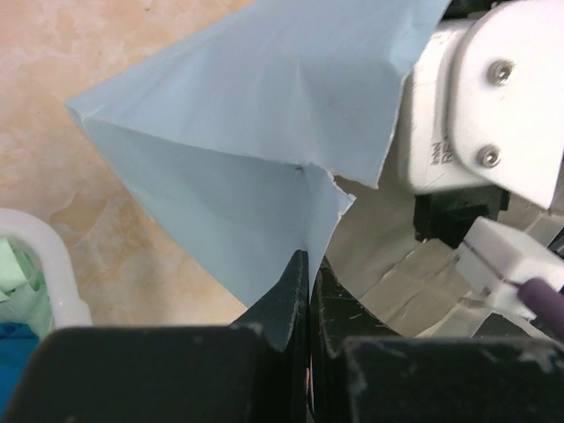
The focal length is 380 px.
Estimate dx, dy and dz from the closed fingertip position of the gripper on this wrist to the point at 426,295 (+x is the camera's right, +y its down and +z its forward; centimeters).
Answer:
(6.7, 2.6, 5.1)

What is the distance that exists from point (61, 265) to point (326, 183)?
174mm

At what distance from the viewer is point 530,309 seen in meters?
0.08

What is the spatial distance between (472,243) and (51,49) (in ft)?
1.24

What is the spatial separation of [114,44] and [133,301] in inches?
9.08

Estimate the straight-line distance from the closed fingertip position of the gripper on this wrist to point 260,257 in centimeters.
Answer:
2.9

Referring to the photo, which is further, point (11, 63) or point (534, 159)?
point (11, 63)

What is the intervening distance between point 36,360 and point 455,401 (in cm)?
3.5

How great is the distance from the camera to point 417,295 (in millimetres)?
202

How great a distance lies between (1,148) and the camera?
1.043ft

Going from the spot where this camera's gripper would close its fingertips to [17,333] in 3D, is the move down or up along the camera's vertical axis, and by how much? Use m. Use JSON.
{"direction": "down", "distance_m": 0.063}

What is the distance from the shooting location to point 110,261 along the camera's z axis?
32.5 centimetres

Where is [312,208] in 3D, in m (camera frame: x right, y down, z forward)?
(0.011, -0.001, 0.133)

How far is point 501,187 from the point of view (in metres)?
0.10

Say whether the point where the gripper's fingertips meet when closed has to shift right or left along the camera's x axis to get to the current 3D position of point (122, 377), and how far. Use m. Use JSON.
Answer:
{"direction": "left", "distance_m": 0.024}

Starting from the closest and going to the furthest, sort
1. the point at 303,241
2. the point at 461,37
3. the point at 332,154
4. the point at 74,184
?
the point at 461,37
the point at 332,154
the point at 303,241
the point at 74,184

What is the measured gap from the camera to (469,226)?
0.348 ft

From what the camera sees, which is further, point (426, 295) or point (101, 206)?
point (101, 206)

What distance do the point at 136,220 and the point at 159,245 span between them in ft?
0.09

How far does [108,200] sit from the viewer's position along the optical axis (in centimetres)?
33.2

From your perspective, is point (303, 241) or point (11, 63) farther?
point (11, 63)

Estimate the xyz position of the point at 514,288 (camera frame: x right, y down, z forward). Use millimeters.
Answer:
(55, 18, 86)

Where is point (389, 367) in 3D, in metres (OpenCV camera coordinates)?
(0.009, 0.013, 0.031)

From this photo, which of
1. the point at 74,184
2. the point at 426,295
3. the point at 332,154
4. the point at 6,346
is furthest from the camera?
the point at 74,184

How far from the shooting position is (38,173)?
32.2 cm

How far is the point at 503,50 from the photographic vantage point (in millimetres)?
81
